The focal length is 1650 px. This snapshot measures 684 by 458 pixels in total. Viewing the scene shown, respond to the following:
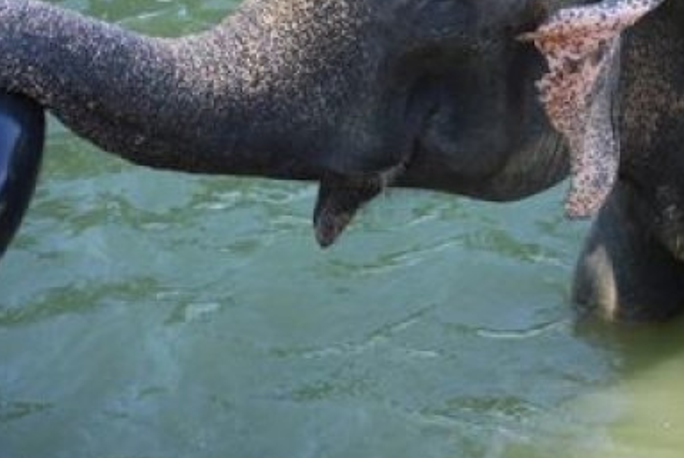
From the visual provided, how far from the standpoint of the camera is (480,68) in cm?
298

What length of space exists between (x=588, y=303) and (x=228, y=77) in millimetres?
1902

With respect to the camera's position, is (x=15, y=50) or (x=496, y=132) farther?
(x=496, y=132)

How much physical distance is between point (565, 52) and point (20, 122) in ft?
2.96

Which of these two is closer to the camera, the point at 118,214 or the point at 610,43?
the point at 610,43

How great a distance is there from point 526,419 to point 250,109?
5.27 feet

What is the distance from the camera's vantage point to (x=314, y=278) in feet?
15.5

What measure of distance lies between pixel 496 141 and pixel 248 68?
56 cm

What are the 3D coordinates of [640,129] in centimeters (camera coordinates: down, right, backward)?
(-21, 62, -339)

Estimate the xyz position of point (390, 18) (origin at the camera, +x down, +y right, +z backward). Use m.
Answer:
(-0.36, 0.08, -2.86)

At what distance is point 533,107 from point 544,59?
12 cm

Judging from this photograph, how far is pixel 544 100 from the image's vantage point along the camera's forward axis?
2900mm

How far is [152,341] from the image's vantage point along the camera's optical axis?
4.49 m

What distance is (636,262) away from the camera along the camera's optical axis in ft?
13.5

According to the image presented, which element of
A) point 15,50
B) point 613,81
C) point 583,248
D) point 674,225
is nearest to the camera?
point 15,50

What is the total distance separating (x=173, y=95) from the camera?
2.67m

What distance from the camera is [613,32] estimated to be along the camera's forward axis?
2.68m

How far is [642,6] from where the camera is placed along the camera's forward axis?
2.60 m

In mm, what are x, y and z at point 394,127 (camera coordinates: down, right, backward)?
(-184, 95, -2991)

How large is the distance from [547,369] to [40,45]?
208cm

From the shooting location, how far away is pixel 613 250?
4140 millimetres

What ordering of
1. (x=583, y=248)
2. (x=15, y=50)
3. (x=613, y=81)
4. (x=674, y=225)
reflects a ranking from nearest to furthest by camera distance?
(x=15, y=50), (x=613, y=81), (x=674, y=225), (x=583, y=248)
